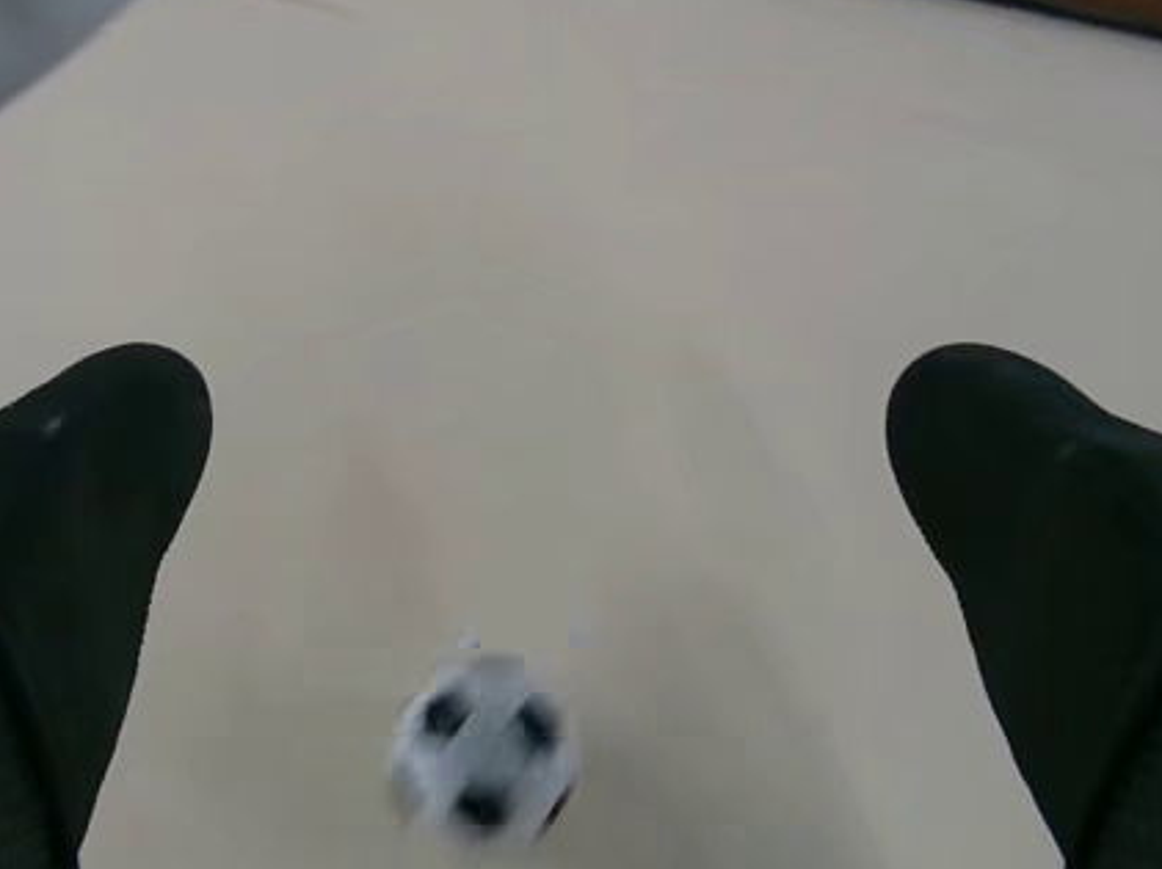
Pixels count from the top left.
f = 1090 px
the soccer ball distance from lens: 14.3 centimetres
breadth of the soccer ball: 2.4 centimetres
